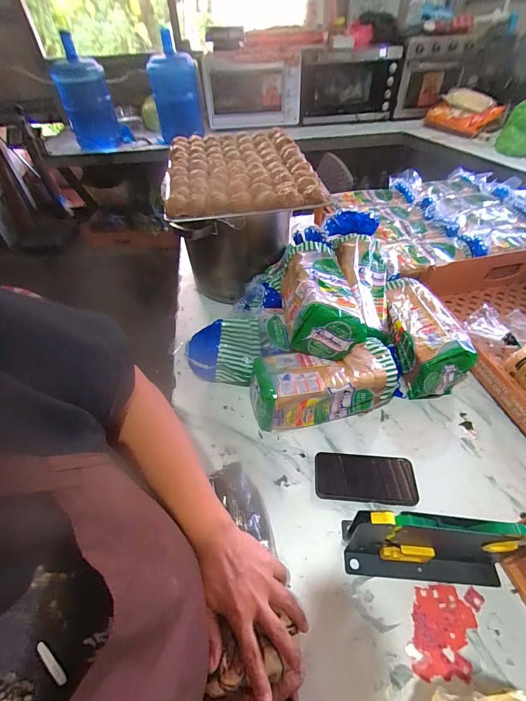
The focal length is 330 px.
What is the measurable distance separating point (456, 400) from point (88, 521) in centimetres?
70.4

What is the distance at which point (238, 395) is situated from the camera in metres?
0.71

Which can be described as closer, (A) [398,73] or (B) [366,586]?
(B) [366,586]

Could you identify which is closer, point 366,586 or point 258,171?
point 366,586

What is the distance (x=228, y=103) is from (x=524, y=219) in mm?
1894

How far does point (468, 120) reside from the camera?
2.03m

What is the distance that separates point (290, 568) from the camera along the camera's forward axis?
0.49 meters

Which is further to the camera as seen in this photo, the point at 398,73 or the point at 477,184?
the point at 398,73

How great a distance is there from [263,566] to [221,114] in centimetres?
257.0

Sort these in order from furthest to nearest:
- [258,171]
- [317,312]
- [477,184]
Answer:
[477,184], [258,171], [317,312]

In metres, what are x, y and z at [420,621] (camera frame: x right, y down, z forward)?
(0.212, 0.365, 0.443)

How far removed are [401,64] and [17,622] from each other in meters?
2.98

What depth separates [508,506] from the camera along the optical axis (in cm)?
54.0

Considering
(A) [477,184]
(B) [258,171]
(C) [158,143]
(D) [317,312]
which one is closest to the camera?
(D) [317,312]

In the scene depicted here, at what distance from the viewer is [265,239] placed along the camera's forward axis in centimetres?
73.1

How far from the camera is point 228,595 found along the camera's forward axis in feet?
1.18

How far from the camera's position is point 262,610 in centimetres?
35.9

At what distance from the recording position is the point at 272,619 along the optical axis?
35.8cm

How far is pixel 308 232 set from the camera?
2.698ft

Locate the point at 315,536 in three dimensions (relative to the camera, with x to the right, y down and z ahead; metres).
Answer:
(0.083, 0.294, 0.520)

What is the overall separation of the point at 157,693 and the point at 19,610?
127 millimetres

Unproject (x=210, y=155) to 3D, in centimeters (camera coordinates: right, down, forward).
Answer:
(-12.9, -47.5, 80.4)

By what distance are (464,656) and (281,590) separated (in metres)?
0.26
